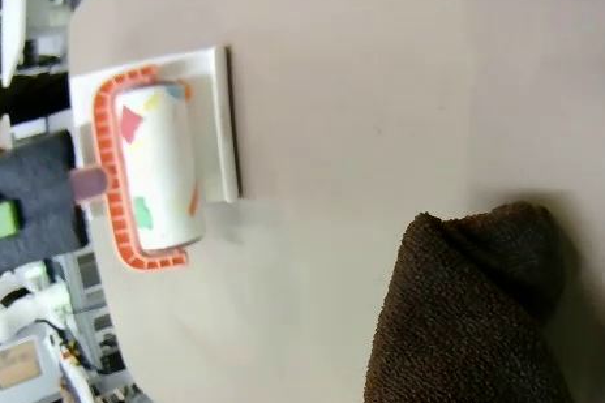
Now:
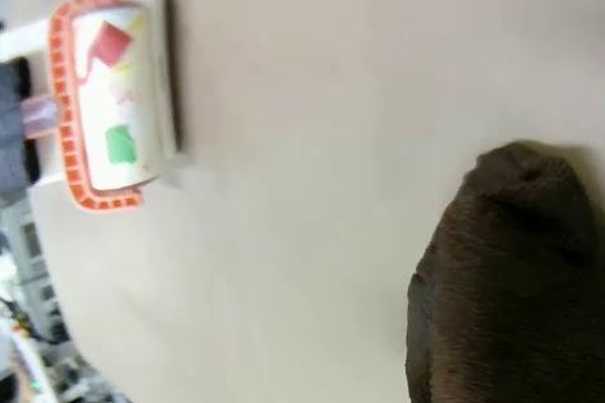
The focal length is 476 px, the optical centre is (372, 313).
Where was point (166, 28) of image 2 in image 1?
[226, 84]
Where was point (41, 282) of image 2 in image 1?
[93, 312]
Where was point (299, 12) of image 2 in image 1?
[345, 78]
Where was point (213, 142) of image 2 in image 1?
[270, 191]
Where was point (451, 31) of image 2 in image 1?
[475, 99]
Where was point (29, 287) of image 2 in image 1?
[81, 317]
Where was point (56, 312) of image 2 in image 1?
[107, 343]
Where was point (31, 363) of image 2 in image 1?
[80, 390]
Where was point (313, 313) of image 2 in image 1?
[358, 348]
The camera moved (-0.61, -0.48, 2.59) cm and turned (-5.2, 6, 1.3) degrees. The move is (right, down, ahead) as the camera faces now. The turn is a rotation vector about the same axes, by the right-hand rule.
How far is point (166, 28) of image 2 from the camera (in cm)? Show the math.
Match in image 1: (226, 84)
Lens distortion: too large to triangulate
Estimated depth ≈ 22.6 cm
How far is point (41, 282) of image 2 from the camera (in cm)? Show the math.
Match in image 1: (93, 312)
Lens distortion: too large to triangulate
Estimated depth ≈ 161.0 cm
